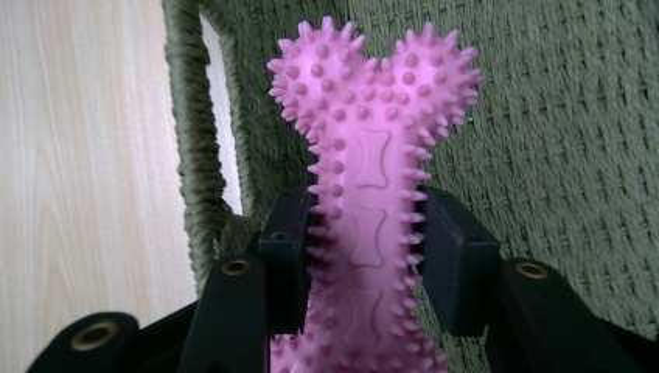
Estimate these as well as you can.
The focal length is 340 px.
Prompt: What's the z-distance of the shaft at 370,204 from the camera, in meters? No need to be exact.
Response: 0.08 m

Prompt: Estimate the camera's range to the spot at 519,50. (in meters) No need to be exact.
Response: 0.20 m

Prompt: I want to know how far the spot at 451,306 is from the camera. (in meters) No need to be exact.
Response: 0.07 m

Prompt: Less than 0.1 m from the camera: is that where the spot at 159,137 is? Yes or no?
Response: No

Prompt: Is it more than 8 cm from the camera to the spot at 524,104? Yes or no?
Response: Yes

